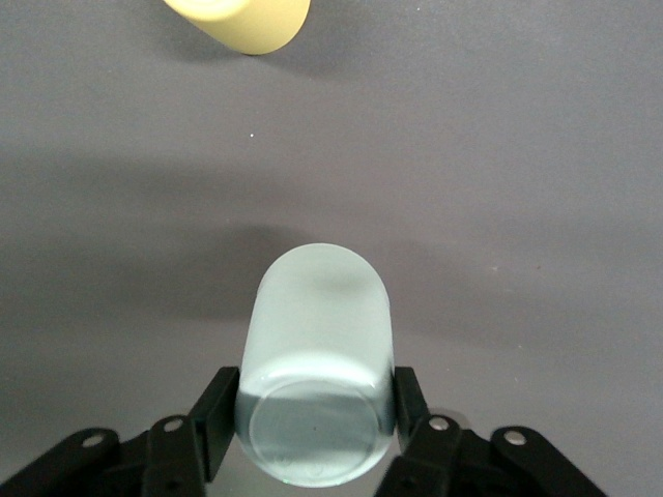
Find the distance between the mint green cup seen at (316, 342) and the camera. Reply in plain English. From where the picture was taken, the mint green cup seen at (316, 342) is about 13.3 cm away.
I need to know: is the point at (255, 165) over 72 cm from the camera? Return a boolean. False
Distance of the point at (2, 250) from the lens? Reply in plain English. From where the picture was taken, the point at (2, 250) is about 30.8 cm away.
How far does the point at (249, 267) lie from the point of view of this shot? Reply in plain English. In this image, the depth of the point at (249, 267) is roughly 32.1 cm.
